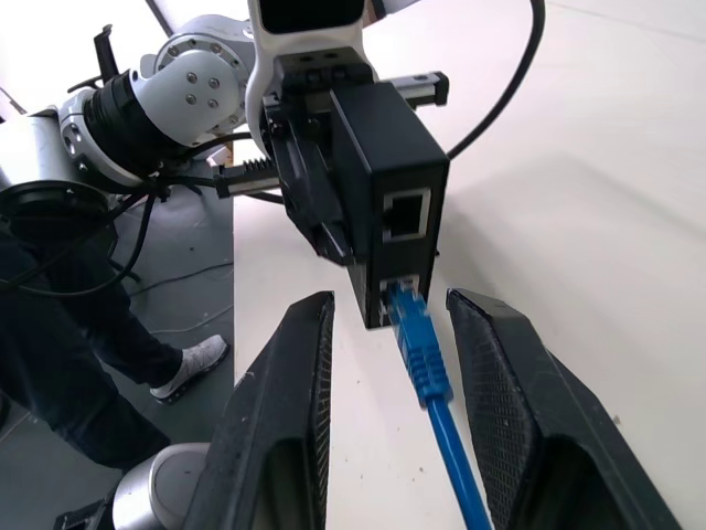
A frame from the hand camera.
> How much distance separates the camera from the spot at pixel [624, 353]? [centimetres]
18.7 centimeters.
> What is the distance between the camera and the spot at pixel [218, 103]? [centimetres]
22.0 centimeters.
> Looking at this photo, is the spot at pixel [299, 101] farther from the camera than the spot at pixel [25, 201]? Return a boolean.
False
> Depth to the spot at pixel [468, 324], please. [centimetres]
8.7 centimeters.
